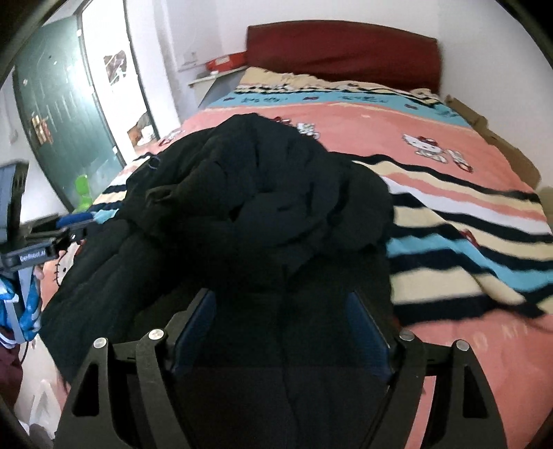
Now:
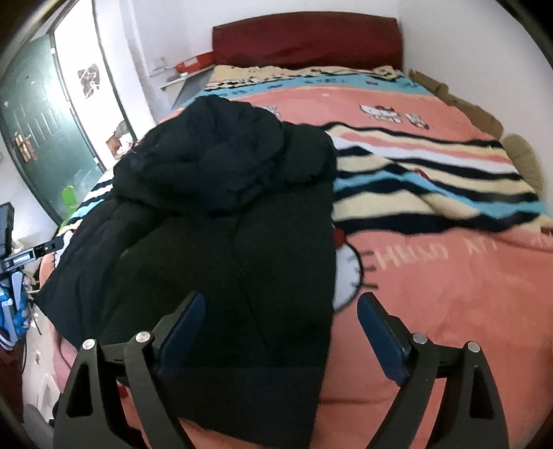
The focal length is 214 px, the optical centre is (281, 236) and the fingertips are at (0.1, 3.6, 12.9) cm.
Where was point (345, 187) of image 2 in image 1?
[400, 254]
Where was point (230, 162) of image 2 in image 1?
[277, 222]
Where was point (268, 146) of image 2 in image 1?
[324, 201]
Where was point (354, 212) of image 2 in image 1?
[412, 295]
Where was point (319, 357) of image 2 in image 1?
out of view
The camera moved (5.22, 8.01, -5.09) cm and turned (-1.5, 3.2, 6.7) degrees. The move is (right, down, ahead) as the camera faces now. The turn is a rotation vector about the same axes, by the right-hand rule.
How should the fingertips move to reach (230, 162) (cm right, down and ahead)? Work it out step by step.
Same point in image 1: (277, 222)
Lens distortion: too large to triangulate
Depth ≈ 27.5 cm
Right of the camera ≈ -6.9 cm
Down from the camera ≈ -10.1 cm
From the fingertips = (right, down, depth) - fingertips = (-6.9, -10.1, 27.5) - (0.1, 3.6, 12.9) = (-7.0, -13.7, 14.6) cm
Between the fingers? no
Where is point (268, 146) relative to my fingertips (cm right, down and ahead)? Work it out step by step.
Same point in image 1: (324, 201)
Lens distortion: too large to triangulate
Depth ≈ 29.8 cm
Right of the camera ≈ -1.9 cm
Down from the camera ≈ -13.4 cm
From the fingertips = (right, down, depth) - fingertips = (-1.9, -13.4, 29.8) - (0.1, 3.6, 12.9) = (-2.0, -17.0, 16.9) cm
Between the fingers? no
